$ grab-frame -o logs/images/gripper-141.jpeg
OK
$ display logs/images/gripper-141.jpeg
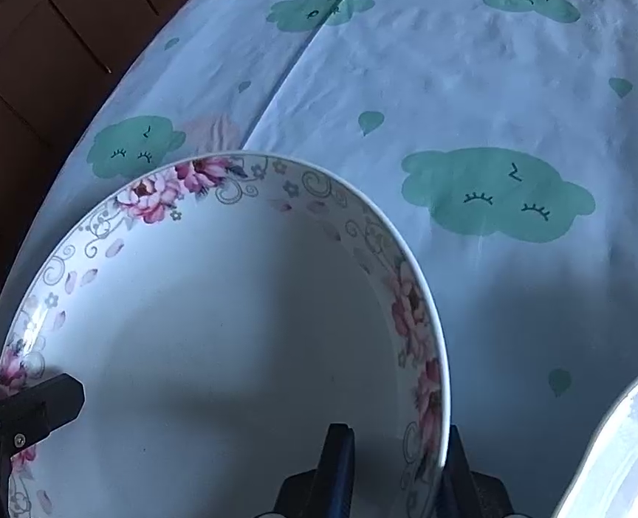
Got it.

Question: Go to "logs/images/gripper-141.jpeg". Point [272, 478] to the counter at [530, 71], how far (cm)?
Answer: 19.7

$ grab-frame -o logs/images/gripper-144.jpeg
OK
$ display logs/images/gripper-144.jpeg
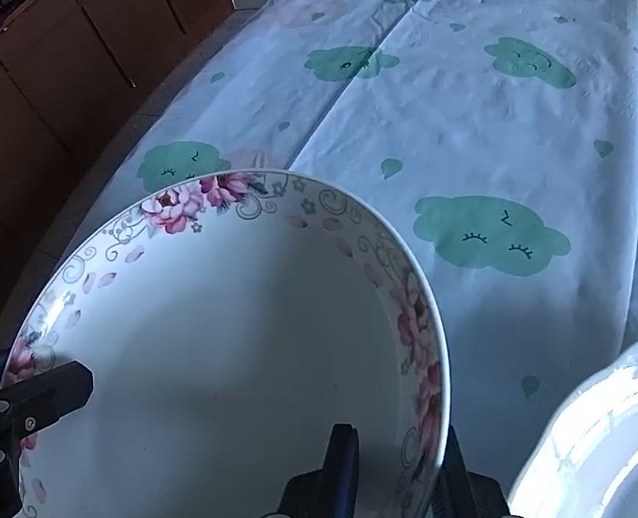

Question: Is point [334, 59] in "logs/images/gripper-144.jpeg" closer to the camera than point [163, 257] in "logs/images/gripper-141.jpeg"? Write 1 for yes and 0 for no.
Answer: 0

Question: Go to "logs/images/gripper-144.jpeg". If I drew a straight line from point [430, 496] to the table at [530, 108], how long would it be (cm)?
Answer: 22.2

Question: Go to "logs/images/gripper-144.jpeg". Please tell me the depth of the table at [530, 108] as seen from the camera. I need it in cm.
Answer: 23.1

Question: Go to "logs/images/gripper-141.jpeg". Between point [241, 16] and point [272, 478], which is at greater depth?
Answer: point [241, 16]

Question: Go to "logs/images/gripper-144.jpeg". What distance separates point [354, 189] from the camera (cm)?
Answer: 22.7

